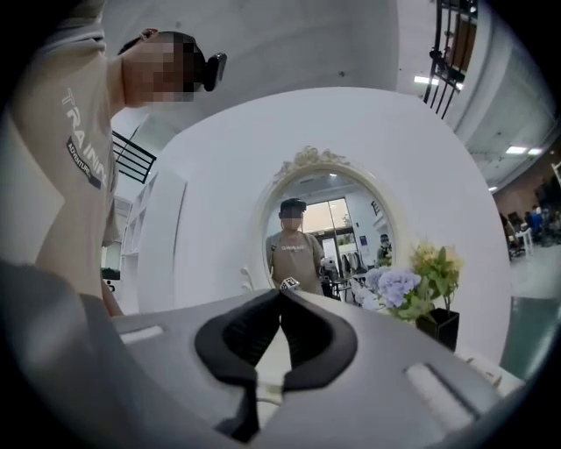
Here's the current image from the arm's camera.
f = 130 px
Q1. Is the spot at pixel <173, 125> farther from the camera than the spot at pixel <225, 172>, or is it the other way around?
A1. The spot at pixel <173, 125>

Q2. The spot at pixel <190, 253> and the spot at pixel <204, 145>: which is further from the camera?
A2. The spot at pixel <204, 145>

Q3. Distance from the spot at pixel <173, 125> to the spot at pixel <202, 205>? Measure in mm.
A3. 4003mm

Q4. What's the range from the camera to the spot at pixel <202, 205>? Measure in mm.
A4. 782mm

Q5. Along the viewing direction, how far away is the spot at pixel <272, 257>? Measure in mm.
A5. 502mm

